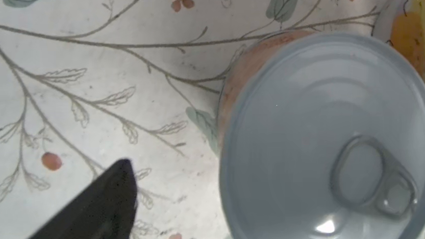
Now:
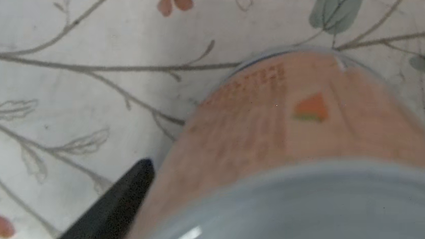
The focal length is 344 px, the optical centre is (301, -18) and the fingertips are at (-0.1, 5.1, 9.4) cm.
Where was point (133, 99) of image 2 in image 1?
[153, 66]
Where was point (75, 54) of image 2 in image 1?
[114, 37]
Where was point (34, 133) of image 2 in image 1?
[82, 91]
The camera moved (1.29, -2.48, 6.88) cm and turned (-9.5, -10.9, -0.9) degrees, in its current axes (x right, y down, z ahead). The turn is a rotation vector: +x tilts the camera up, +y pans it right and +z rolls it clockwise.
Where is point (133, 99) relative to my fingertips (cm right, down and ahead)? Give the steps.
In image 1: (153, 66)
Lens distortion: small
With the camera's turn undone = (153, 66) rotated by (9.5, 10.9, 0.9) degrees = (227, 2)
Shift in y = 2 - 99 = -97 px
Pixels from centre = 2 - (-18) = 20 px
Depth = (focal length * move down - pixels from centre * move ahead) / shift = (344 * (-2.48) - 20 * 6.88) / (-97) = (-853.12 - 137.6) / (-97) = -990.72 / (-97) = 10.2 cm
Right of the camera: about -5.0 cm
Down from the camera: about 3.3 cm
Offset = (right, down, depth) - fingertips = (-5.0, 3.3, 10.2) - (-0.1, 5.1, 9.4) = (-4.9, -1.8, 0.8) cm
Would closing now pinch that exact spot? no
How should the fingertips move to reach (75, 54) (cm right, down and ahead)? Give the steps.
In image 1: (114, 37)
Lens distortion: small
With the camera's turn undone = (114, 37) rotated by (9.5, 10.9, 0.9) degrees = (193, -25)
Shift in x = 193 - 75 = 118 px
Pixels from centre = 193 - 301 = -108 px
Depth = (focal length * move right - pixels from centre * move ahead) / shift = (344 * 1.29 - (-108) * 6.88) / 118 = (443.76 - (-743.04)) / 118 = 1186.8 / 118 = 10.1 cm
Right of the camera = (x - centre x) * depth / focal length = (75 - 301) * 10.1 / 344 = -6.6 cm
Down from the camera = (y - centre y) * depth / focal length = (54 - (-18)) * 10.1 / 344 = 2.1 cm
Offset = (right, down, depth) - fingertips = (-6.6, 2.1, 10.1) - (-0.1, 5.1, 9.4) = (-6.5, -3.0, 0.7) cm
Would closing now pinch that exact spot? no
